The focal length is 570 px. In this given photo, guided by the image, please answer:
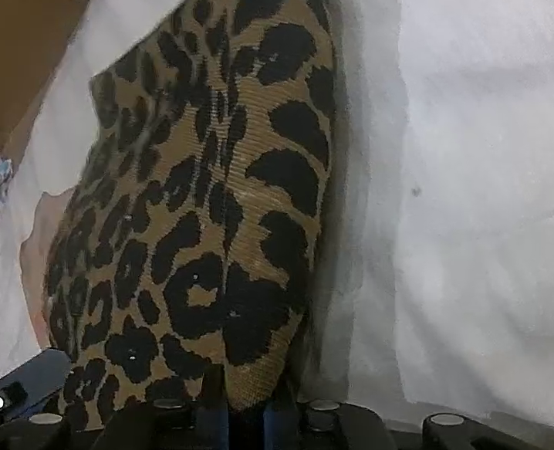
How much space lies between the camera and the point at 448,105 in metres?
0.138

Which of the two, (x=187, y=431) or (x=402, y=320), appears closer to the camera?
(x=187, y=431)

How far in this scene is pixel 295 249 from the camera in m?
0.126

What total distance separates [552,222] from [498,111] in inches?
1.20

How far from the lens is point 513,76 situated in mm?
123

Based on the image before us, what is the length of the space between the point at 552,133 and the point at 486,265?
3.3cm

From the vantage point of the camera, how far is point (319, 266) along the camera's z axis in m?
0.169

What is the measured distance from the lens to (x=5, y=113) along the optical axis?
62.4cm

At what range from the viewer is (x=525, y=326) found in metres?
0.113

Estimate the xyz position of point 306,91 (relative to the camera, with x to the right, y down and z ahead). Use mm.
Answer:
(7, -32, 134)

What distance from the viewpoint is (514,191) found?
120mm

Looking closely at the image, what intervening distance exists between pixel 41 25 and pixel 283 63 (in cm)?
43.9

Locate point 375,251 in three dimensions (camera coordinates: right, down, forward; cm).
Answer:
(2.6, 0.7, 15.2)

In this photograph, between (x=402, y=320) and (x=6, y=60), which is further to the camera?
(x=6, y=60)

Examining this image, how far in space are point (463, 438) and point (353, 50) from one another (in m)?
0.122

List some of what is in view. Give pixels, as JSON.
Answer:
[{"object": "leopard garment", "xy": [214, 183]}]

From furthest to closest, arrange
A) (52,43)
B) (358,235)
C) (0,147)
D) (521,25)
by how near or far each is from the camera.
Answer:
1. (0,147)
2. (52,43)
3. (358,235)
4. (521,25)

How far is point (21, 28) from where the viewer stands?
0.483m
